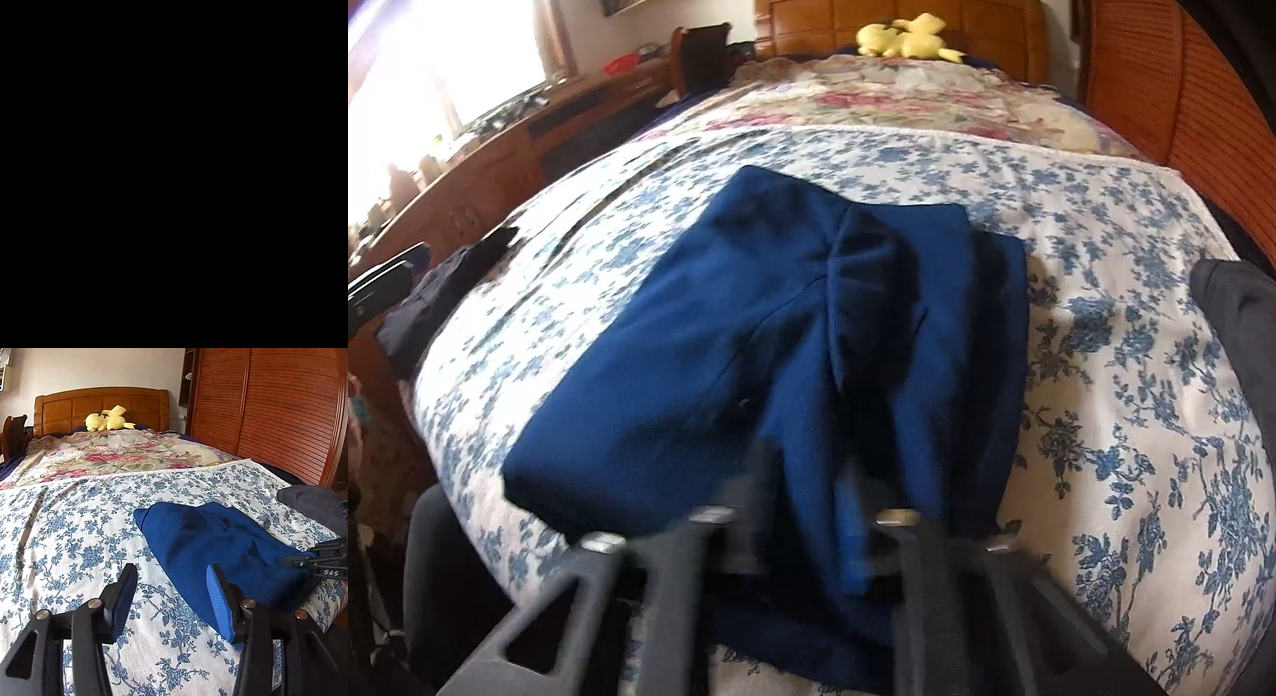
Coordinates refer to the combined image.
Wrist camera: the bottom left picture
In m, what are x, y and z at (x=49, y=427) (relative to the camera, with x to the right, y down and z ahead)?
(-1.206, -0.910, 1.297)

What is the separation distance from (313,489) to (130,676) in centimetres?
69.3

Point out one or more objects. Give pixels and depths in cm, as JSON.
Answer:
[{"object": "louvred wardrobe", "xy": [278, 397], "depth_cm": 73.7}, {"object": "floral bed cover", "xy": [56, 532], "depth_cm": 37.4}, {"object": "yellow plush toy", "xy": [108, 420], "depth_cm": 141.8}, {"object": "folded dark blue garment", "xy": [219, 543], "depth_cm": 30.9}, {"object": "folded grey garment", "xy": [311, 502], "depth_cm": 46.3}]

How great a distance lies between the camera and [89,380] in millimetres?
1299

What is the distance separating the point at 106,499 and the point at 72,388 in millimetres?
1695

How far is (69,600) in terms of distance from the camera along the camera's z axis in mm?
235

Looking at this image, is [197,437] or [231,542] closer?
[231,542]

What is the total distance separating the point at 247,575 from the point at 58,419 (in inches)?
76.71

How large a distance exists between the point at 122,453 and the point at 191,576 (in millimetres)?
975

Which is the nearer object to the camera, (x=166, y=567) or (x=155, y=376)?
(x=166, y=567)

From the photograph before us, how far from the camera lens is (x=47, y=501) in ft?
1.57

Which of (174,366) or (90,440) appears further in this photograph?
(174,366)

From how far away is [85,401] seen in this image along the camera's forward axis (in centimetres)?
135.9

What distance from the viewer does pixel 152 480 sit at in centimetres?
67.4

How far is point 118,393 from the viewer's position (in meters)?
1.47

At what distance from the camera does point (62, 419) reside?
1.33m

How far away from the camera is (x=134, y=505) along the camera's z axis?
0.51m

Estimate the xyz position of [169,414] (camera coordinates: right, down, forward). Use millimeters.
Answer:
(-56, -1205, 1799)
